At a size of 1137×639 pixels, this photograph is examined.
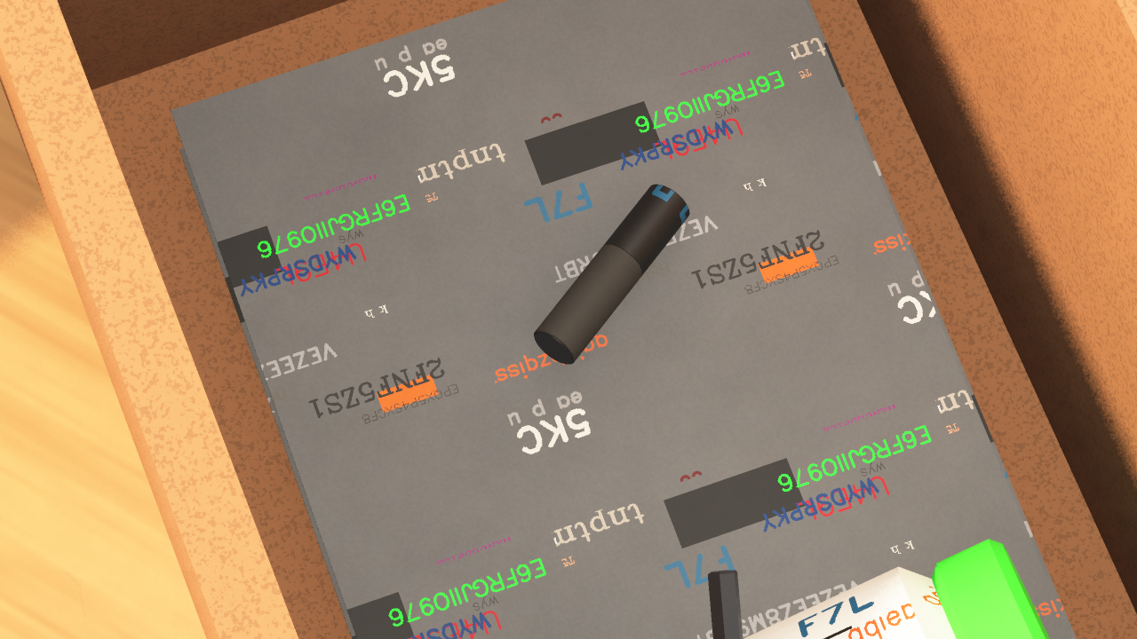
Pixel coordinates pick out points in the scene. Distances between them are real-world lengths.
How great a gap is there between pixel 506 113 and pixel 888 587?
15.9 cm

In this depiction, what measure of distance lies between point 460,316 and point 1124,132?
6.63 inches

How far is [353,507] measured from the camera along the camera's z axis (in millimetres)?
768

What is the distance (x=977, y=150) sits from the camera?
2.554 ft

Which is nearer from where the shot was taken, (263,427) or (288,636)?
(288,636)

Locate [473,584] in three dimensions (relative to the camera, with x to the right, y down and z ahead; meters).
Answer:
(-0.020, 0.055, 0.762)

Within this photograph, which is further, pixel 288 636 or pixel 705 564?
pixel 705 564

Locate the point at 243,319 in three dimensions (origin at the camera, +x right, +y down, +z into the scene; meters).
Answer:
(-0.071, 0.000, 0.805)

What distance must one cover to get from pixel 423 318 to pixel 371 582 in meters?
0.059

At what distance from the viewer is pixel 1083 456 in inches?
30.84

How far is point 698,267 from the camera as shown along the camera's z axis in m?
0.786

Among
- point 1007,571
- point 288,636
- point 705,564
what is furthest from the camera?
point 705,564

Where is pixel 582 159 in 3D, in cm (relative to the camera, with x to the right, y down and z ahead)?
(0.3, -3.5, 79.4)

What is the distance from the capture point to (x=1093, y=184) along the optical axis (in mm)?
705

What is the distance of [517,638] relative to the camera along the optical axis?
0.759 metres

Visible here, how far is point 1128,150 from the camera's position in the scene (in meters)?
0.676

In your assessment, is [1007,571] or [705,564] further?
[705,564]

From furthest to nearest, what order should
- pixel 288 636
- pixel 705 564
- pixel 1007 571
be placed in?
1. pixel 705 564
2. pixel 1007 571
3. pixel 288 636

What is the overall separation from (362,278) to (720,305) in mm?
77

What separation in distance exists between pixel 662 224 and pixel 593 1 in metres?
0.059

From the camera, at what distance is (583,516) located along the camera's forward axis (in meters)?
0.768

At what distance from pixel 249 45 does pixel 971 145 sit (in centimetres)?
16.6

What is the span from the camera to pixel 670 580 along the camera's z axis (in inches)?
30.05
